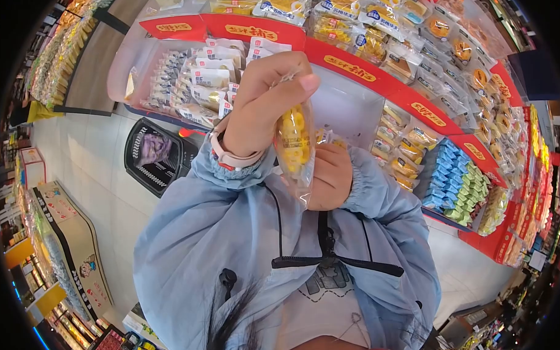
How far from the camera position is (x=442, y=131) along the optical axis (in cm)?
46.9

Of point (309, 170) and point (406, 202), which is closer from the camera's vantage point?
point (309, 170)

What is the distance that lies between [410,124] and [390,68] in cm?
24.5

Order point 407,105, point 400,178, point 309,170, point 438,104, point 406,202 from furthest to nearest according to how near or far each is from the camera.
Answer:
point 400,178, point 407,105, point 438,104, point 406,202, point 309,170

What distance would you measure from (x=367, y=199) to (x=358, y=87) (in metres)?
0.52

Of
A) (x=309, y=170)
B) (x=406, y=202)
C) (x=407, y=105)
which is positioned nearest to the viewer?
(x=309, y=170)

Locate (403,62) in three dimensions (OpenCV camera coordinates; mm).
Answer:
(287, -270, 315)

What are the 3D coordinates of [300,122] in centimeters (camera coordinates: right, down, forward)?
(1.6, -4.3, 14.8)

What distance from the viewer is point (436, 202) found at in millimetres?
514

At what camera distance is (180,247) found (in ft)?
0.51

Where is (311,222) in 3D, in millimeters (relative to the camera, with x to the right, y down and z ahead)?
(40, 60, 230)

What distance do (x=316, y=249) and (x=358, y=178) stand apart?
11.1 cm

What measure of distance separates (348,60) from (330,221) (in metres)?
0.41

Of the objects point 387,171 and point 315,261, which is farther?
point 387,171

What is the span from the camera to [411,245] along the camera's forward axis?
219 mm

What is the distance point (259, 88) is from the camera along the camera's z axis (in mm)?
134

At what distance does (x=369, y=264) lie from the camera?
5.68 inches

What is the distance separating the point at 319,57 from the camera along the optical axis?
17.17 inches

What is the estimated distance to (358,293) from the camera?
0.16 metres

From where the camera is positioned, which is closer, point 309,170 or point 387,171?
point 309,170

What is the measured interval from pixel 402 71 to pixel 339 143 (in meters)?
0.33

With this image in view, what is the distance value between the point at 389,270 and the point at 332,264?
0.07 meters

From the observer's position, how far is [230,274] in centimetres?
13.9
